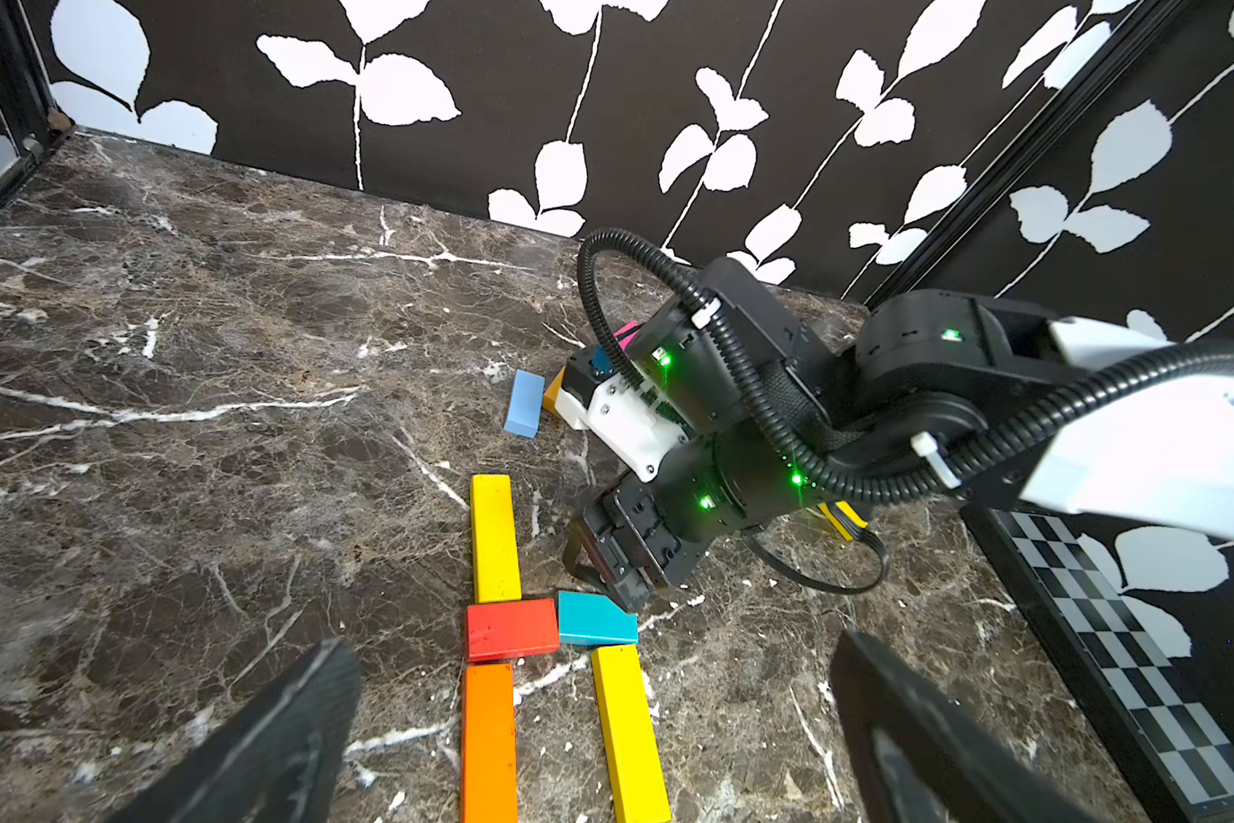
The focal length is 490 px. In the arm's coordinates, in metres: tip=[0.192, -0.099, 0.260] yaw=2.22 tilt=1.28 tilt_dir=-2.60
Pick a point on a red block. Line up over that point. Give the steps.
Red block: pixel (509, 628)
Going straight down, the gripper lands at: (419, 814)
Gap right in the picture ≈ 0.034 m
Gap up in the picture ≈ 0.087 m
Picture right, in the arm's axes = (cos(yaw), sin(yaw)) = (cos(2.22), sin(2.22)) = (-0.605, 0.797)
Picture up, in the arm's axes = (-sin(yaw), cos(yaw)) = (-0.797, -0.605)
Move = gap right × picture right + gap up × picture up = 0.034 × (-0.605, 0.797) + 0.087 × (-0.797, -0.605) = (-0.090, -0.026) m
Target = tip + move = (0.192, -0.099) + (-0.090, -0.026) = (0.102, -0.125) m
Distance to move = √((-0.090)² + (-0.026)²) = 0.094 m
Lined up before moving (within 0.02 m)? 0.094 ≥ 0.02, so no
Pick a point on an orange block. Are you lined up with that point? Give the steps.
Orange block: pixel (490, 723)
Going straight down, the gripper lands at: (419, 814)
Gap right in the picture ≈ 0.028 m
Gap up in the picture ≈ 0.037 m
Picture right, in the arm's axes = (cos(yaw), sin(yaw)) = (cos(2.22), sin(2.22)) = (-0.605, 0.797)
Picture up, in the arm's axes = (-sin(yaw), cos(yaw)) = (-0.797, -0.605)
Move = gap right × picture right + gap up × picture up = 0.028 × (-0.605, 0.797) + 0.037 × (-0.797, -0.605) = (-0.046, 0.000) m
Target = tip + move = (0.192, -0.099) + (-0.046, 0.000) = (0.146, -0.099) m
Distance to move = √((-0.046)² + 0.000²) = 0.046 m
Lined up (within 0.02 m)? 0.046 ≥ 0.02, so no
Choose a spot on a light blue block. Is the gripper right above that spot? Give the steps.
Light blue block: pixel (592, 619)
Going straight down, the gripper lands at: (419, 814)
Gap right in the picture ≈ 0.092 m
Gap up in the picture ≈ 0.100 m
Picture right, in the arm's axes = (cos(yaw), sin(yaw)) = (cos(2.22), sin(2.22)) = (-0.605, 0.797)
Picture up, in the arm's axes = (-sin(yaw), cos(yaw)) = (-0.797, -0.605)
Move = gap right × picture right + gap up × picture up = 0.092 × (-0.605, 0.797) + 0.100 × (-0.797, -0.605) = (-0.135, 0.013) m
Target = tip + move = (0.192, -0.099) + (-0.135, 0.013) = (0.057, -0.086) m
Distance to move = √((-0.135)² + 0.013²) = 0.136 m
Lined up (within 0.02 m)? 0.136 ≥ 0.02, so no
